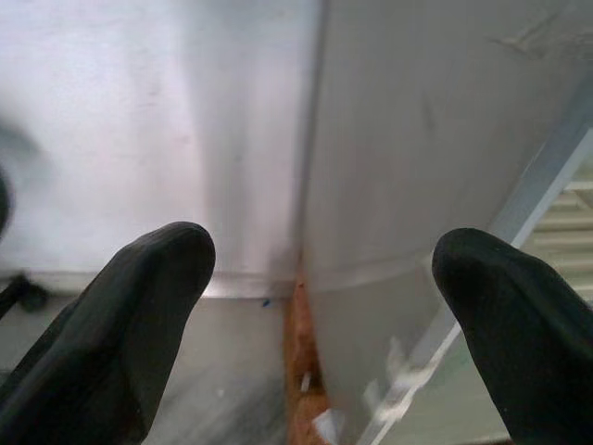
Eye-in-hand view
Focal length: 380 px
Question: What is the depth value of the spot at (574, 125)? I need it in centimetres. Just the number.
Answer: 14.1

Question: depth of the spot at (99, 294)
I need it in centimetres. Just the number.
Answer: 6.4

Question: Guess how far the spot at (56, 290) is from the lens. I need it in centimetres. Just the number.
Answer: 88.3

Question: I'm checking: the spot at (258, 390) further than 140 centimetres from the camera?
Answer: no

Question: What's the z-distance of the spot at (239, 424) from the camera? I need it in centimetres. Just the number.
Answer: 75.7

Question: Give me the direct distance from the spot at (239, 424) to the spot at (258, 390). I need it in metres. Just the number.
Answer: 0.074

